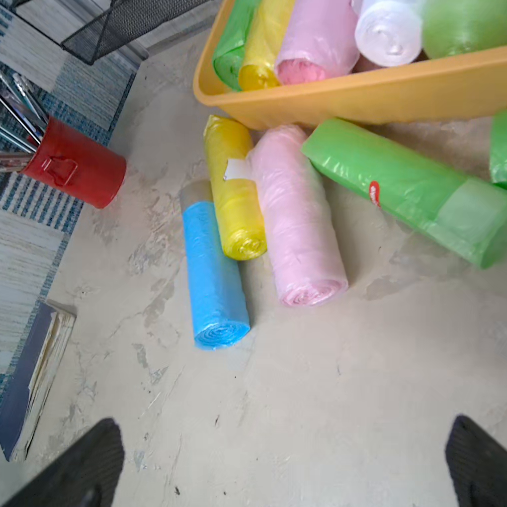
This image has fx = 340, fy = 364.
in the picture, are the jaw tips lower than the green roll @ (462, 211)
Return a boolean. true
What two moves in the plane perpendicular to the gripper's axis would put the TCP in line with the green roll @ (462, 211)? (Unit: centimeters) right by 9.6 / up by 2.5
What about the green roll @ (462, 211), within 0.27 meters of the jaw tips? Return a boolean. true
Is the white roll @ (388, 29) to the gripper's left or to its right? right
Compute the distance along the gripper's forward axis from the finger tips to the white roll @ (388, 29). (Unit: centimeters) 17.9
